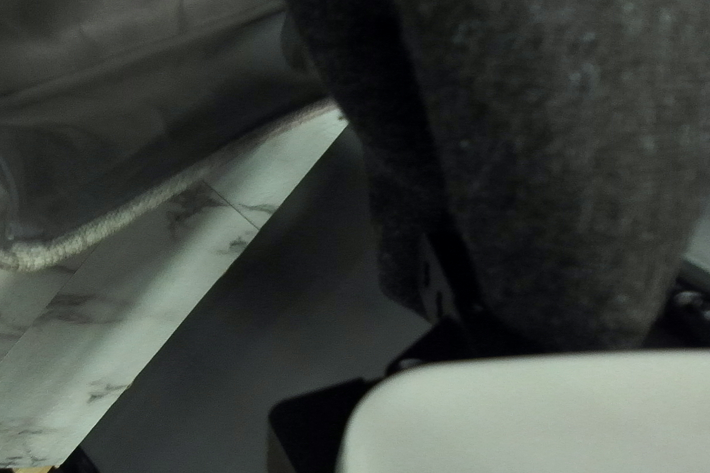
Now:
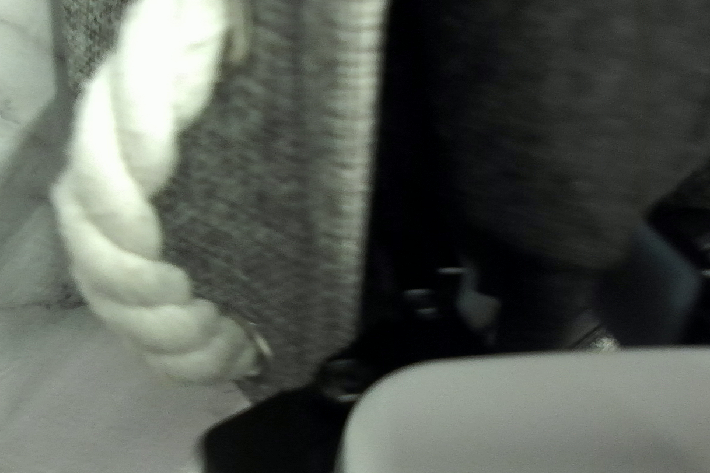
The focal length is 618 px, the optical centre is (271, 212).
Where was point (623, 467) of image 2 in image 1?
on the gripper
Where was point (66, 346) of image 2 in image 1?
out of view
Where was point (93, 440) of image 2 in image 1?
out of view
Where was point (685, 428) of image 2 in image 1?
on the gripper
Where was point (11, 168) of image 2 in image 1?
out of view
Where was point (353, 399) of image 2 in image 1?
on the gripper
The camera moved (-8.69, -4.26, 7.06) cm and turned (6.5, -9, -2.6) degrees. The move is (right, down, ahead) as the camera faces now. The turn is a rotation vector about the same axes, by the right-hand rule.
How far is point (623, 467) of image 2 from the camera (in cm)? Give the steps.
Same point in image 1: it moves with the camera, so can't triangulate
Depth ≈ 6.5 cm
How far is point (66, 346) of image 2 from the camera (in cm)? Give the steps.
Same point in image 1: out of view, so can't triangulate
Depth ≈ 22.4 cm
